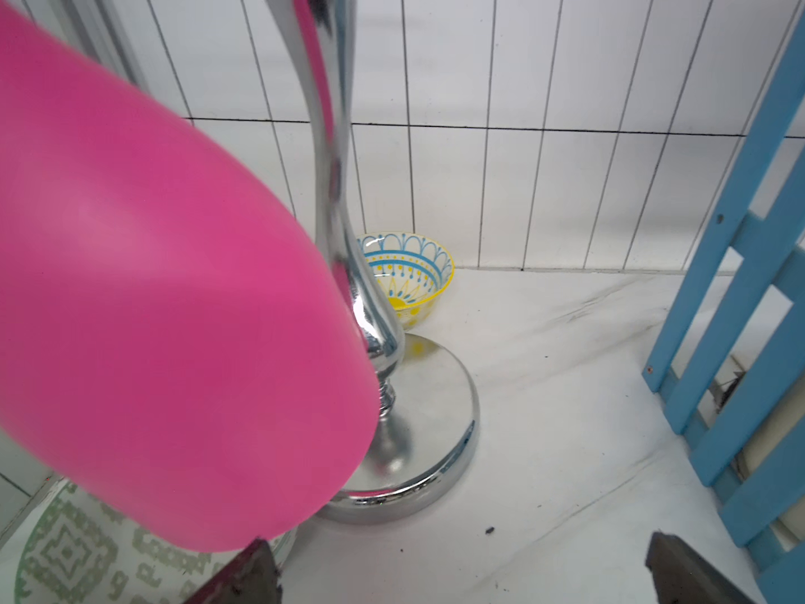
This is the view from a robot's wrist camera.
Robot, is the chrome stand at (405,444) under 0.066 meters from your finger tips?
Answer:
no
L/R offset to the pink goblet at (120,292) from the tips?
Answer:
60 millimeters to the left
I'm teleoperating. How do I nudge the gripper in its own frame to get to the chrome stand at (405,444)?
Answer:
32 millimeters to the left, 78 millimeters down, 125 millimeters forward
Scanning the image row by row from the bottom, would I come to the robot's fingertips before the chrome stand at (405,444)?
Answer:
yes
